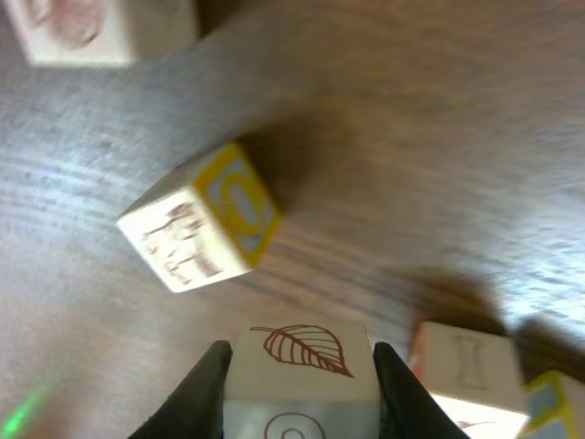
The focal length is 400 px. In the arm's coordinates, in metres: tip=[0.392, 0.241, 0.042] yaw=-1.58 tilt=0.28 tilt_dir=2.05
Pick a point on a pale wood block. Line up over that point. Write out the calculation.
Pale wood block: pixel (301, 384)
Where the gripper would land: (334, 248)
Gap right in the picture ≈ 0.005 m, ignoring height (the point only appears left of the landing spot because of the viewpoint)
Gap up in the picture ≈ 0.013 m, ignoring height (the point only appears below the landing spot because of the viewpoint)
Picture right, in the arm's axes = (cos(yaw), sin(yaw)) = (cos(-1.58), sin(-1.58)) = (-0.009, -1.000)
Picture up, in the arm's axes = (-sin(yaw), cos(yaw)) = (1.000, -0.009)
Move = gap right × picture right + gap up × picture up = 0.005 × (-0.009, -1.000) + 0.013 × (1.000, -0.009) = (0.013, -0.005) m
Goal = tip + move = (0.392, 0.241) + (0.013, -0.005) = (0.405, 0.236) m
Distance to move = √(0.013² + (-0.005)²) = 0.014 m
Lined up already (within 0.02 m)? 0.014 < 0.02, so yes
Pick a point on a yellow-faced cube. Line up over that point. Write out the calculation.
Yellow-faced cube: pixel (575, 414)
Where the gripper would land: (334, 248)
Gap right in the picture ≈ 0.081 m
Gap up in the picture ≈ -0.037 m
Picture right, in the arm's axes = (cos(yaw), sin(yaw)) = (cos(-1.58), sin(-1.58)) = (-0.009, -1.000)
Picture up, in the arm's axes = (-sin(yaw), cos(yaw)) = (1.000, -0.009)
Move = gap right × picture right + gap up × picture up = 0.081 × (-0.009, -1.000) + (-0.037) × (1.000, -0.009) = (-0.038, -0.081) m
Goal = tip + move = (0.392, 0.241) + (-0.038, -0.081) = (0.354, 0.160) m
Distance to move = √((-0.038)² + (-0.081)²) = 0.089 m
Lined up already (within 0.02 m)? 0.089 ≥ 0.02, so no
